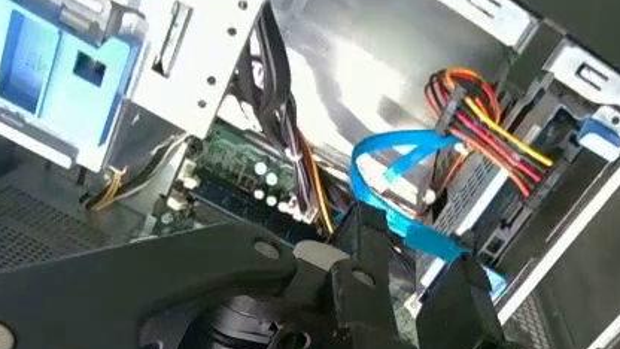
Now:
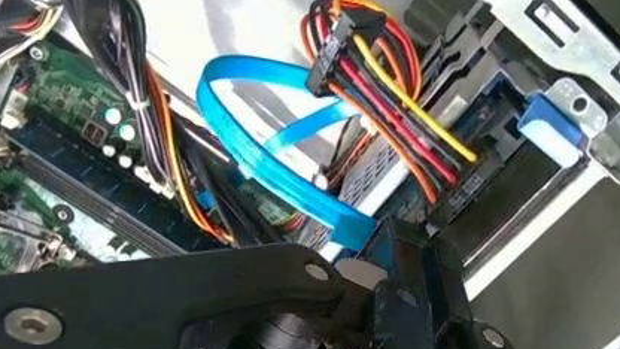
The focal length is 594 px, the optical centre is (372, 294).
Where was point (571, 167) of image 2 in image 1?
[615, 160]
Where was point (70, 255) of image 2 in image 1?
hidden
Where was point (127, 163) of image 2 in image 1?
[272, 201]
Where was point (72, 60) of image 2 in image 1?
[227, 132]
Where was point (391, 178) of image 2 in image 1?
[494, 184]
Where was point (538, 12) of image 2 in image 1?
[583, 73]
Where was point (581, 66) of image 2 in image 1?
[613, 99]
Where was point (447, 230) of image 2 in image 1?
[537, 213]
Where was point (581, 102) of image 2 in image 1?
[616, 118]
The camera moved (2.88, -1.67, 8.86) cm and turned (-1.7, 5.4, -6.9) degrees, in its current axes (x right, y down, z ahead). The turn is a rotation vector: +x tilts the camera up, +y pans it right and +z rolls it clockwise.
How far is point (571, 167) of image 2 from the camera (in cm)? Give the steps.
Same point in image 1: (615, 160)
Lens distortion: small
Corrected for the turn = (615, 160) rotated by (1.7, -5.4, 6.9) degrees = (568, 172)
Shift in y = 172 - 167 = 5 px, too small to triangulate
Depth by eye ~ 15.9 cm
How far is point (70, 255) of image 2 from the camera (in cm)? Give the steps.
Same point in image 1: hidden, so can't triangulate
Depth by eye ~ 33.7 cm
